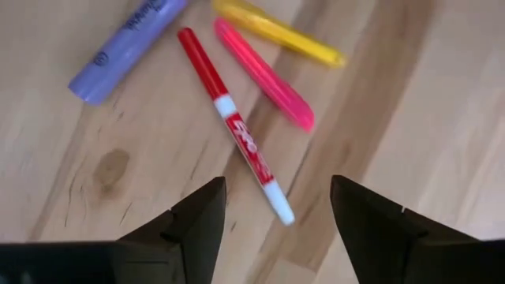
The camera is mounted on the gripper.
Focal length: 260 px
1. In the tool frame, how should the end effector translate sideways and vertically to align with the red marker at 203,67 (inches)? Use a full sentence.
The alignment correction needed for the red marker at 203,67 in the gripper's frame is 1.7 in to the left and 1.7 in up.
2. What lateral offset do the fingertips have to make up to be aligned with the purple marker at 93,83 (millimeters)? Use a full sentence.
To line the gripper up with the purple marker at 93,83, it needs to move 102 mm to the left.
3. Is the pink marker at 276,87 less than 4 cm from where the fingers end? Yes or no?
No
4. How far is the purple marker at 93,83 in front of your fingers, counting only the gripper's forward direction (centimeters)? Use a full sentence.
Ignoring sideways offset, the purple marker at 93,83 is ahead of the fingertips along the approach axis by 5.0 cm.
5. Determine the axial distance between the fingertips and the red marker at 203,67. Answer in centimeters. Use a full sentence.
The axial distance from the jaws to the red marker at 203,67 is 6.6 cm.
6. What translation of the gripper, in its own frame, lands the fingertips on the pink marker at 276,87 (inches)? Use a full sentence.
The TCP reaches the pink marker at 276,87 after a tool-frame translation of 0.1 in to the right, 1.2 in up and 2.6 in forward.
